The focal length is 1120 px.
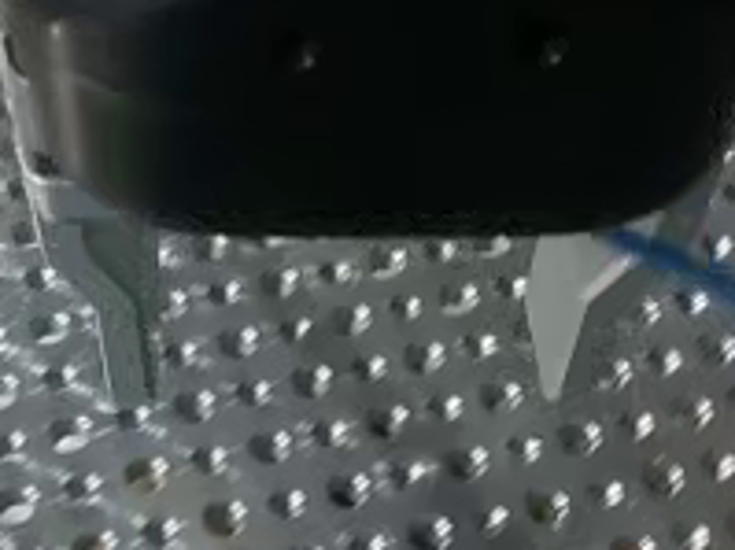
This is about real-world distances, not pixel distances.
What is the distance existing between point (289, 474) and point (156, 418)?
0.033 metres

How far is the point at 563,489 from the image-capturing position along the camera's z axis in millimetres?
255

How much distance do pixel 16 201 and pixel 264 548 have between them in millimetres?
110

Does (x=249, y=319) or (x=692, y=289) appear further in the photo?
(x=692, y=289)

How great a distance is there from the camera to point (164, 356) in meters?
0.260

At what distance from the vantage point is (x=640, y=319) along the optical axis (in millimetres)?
285

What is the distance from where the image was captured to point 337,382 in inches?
10.33

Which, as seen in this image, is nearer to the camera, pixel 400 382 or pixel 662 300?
pixel 400 382

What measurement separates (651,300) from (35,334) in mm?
151

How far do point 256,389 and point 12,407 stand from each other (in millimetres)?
56

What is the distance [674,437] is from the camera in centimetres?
26.7

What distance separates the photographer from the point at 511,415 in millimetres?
264

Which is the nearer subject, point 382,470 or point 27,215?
point 382,470

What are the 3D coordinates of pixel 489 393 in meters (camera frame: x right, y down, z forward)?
(0.028, 0.028, 0.265)

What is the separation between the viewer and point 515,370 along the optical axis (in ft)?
0.888

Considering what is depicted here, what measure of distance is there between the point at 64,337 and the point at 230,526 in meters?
0.061

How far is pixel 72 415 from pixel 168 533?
3.6 cm

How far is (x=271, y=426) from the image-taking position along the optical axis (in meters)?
0.253

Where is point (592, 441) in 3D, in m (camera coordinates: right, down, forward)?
(0.051, 0.038, 0.262)

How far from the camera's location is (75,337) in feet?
0.849

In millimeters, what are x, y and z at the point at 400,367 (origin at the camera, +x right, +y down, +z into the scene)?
(8, 22, 267)
